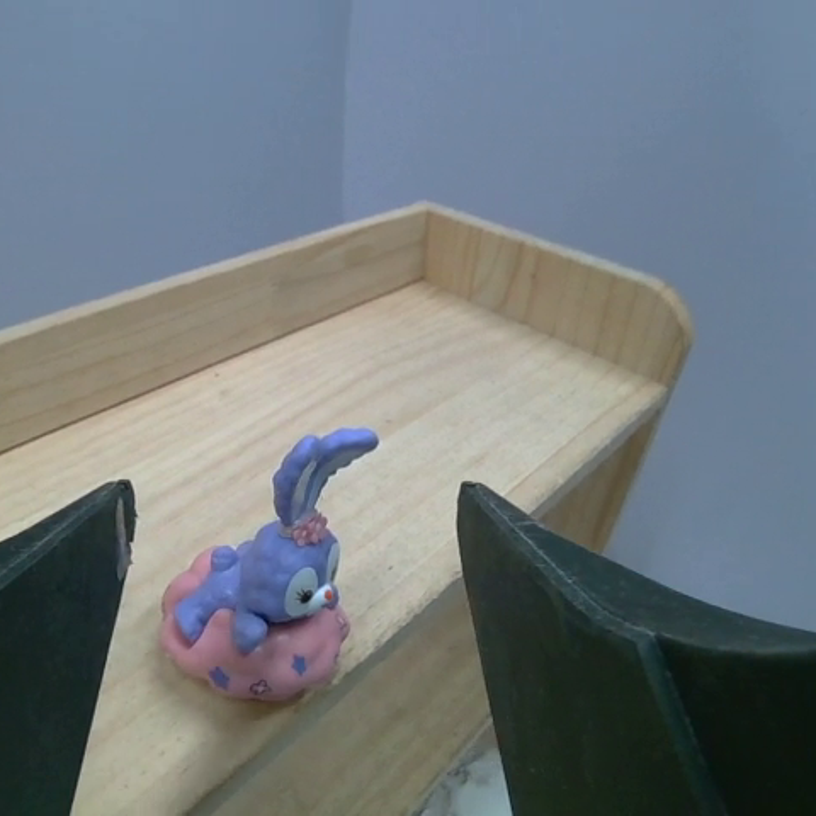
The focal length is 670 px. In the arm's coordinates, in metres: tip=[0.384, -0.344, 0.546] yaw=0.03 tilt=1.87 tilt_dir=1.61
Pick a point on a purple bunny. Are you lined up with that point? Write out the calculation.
Purple bunny: at (274, 578)
Where the gripper would land if lowered straight down: (288, 751)
Gap right in the picture ≈ -0.005 m
Gap up in the picture ≈ 0.018 m
Picture right, in the arm's axes = (cos(yaw), sin(yaw)) = (cos(0.03), sin(0.03)) = (1.000, 0.030)
Picture up, in the arm's axes = (-sin(yaw), cos(yaw)) = (-0.030, 1.000)
Move = gap right * picture right + gap up * picture up = -0.005 * (1.000, 0.030) + 0.018 * (-0.030, 1.000) = (-0.006, 0.018) m
New position = tip + move = (0.384, -0.344) + (-0.006, 0.018) = (0.378, -0.326) m
Distance to move = sqrt((-0.006)^2 + 0.018^2) = 0.019 m
Lined up (within 0.02 m)? 0.019 < 0.02, so yes
